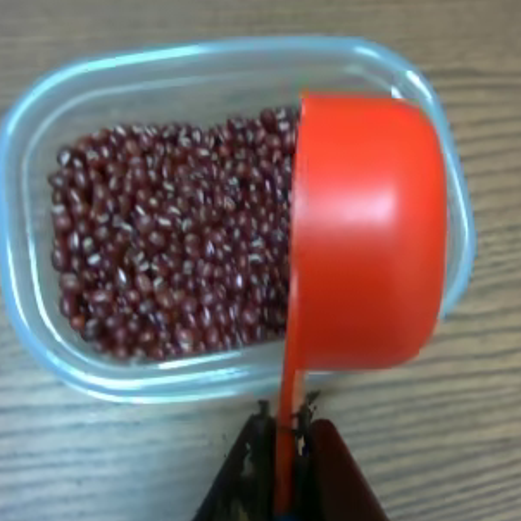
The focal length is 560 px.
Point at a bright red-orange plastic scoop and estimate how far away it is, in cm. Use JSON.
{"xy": [368, 226], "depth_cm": 9.5}
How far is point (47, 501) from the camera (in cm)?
22.2
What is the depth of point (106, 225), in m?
0.207
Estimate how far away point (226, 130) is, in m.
0.228
